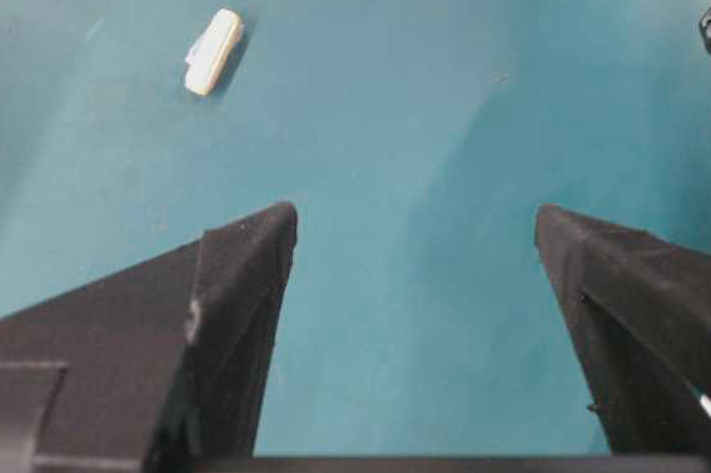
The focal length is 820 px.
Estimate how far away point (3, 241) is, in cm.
20.3
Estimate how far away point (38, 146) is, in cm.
20.7
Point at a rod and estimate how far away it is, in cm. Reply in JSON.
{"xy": [214, 52], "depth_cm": 21.2}
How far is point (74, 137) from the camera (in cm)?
20.9
